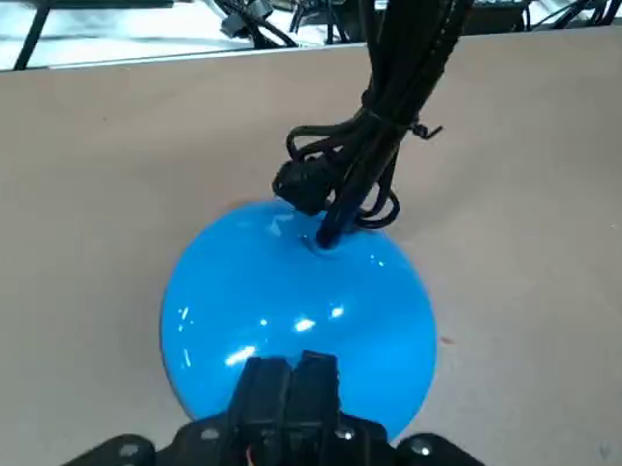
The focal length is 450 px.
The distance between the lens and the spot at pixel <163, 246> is 23.3 cm.
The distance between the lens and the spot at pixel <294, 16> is 35.8 cm.
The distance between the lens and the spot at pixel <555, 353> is 26.0 cm.
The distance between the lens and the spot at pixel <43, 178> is 23.5 cm.
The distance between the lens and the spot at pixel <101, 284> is 21.5 cm.
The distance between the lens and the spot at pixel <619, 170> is 36.8 cm.
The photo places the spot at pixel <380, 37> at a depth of 13.6 cm.
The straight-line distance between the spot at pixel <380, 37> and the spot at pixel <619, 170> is 33.0 cm.
